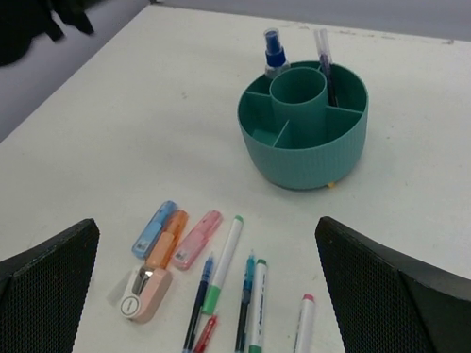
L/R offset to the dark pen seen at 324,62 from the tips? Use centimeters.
right by 14.0 cm
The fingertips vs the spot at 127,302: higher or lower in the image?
higher
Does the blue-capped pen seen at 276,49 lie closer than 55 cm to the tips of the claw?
yes
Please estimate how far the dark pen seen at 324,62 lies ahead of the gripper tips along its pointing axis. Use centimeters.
approximately 31.1 cm
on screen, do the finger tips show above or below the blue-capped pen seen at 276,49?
below
